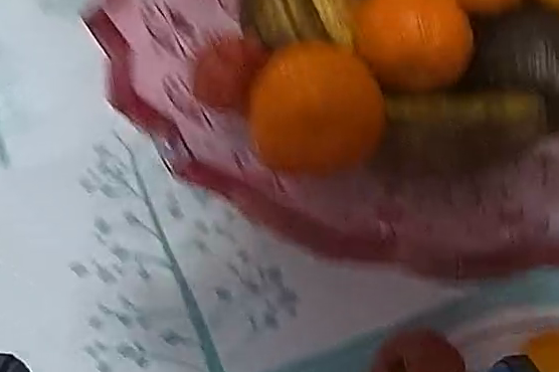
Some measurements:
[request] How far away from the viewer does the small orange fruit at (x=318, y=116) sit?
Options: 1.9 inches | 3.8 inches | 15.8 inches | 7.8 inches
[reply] 7.8 inches
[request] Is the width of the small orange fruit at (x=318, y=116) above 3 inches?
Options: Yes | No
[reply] No
